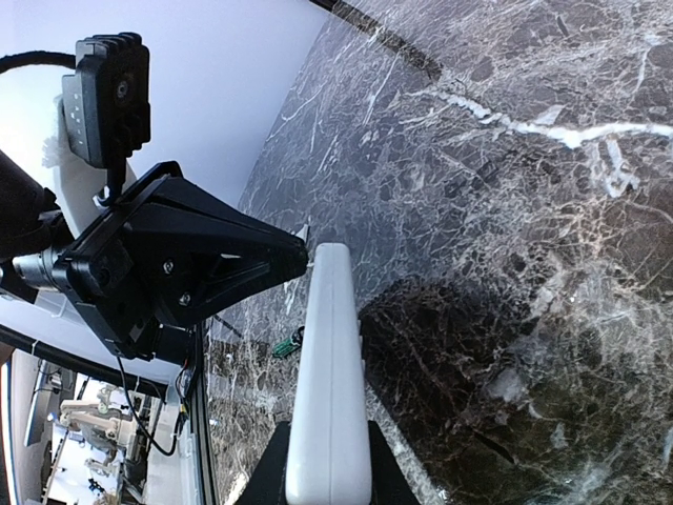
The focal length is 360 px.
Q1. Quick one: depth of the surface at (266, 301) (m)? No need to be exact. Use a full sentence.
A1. From the viewpoint of this photo, the surface at (266, 301) is 0.32 metres away.

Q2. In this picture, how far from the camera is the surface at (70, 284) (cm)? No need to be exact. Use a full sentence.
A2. From where the picture was taken, the surface at (70, 284) is about 13 centimetres away.

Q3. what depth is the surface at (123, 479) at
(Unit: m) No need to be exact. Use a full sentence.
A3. The range from the camera to the surface at (123, 479) is 2.63 metres.

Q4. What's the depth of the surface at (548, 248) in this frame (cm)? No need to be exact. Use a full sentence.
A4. The surface at (548, 248) has a depth from the camera of 10 centimetres.

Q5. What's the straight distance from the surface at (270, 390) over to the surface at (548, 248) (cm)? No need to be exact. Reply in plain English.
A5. Straight-line distance, the surface at (270, 390) to the surface at (548, 248): 21 centimetres.

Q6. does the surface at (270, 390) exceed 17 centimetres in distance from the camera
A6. yes

